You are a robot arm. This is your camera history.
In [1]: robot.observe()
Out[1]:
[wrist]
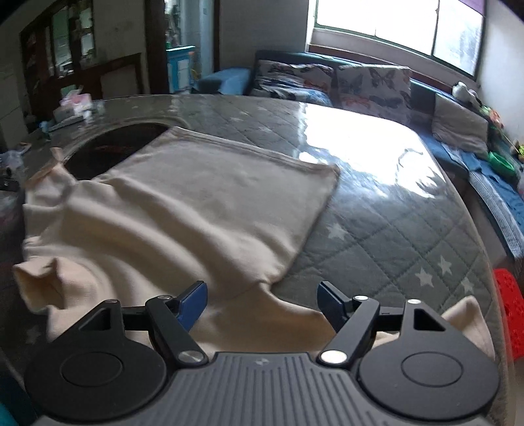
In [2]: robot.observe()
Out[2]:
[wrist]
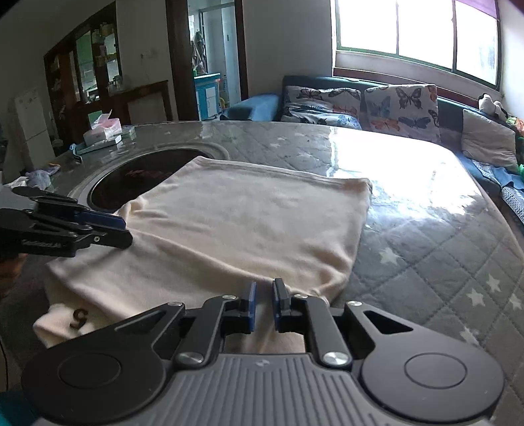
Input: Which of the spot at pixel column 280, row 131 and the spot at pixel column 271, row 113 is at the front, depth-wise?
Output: spot at pixel column 280, row 131
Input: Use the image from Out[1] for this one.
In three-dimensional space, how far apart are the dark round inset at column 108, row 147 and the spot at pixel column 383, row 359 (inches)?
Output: 18.8
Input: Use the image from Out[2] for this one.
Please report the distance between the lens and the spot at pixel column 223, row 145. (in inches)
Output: 19.0
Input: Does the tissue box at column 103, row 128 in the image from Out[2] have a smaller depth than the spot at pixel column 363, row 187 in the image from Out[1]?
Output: No
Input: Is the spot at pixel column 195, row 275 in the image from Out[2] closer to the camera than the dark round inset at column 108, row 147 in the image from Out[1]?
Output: Yes
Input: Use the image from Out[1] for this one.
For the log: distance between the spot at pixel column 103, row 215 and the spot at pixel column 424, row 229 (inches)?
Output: 14.4
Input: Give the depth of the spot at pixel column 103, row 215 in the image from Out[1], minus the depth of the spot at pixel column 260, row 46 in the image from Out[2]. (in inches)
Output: -62.8
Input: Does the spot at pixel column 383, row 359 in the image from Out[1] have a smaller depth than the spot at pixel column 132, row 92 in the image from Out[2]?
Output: Yes
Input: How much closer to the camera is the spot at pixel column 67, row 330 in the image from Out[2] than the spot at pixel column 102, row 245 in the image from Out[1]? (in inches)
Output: 2.6
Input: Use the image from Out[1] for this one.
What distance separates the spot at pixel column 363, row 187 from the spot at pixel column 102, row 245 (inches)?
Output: 12.2
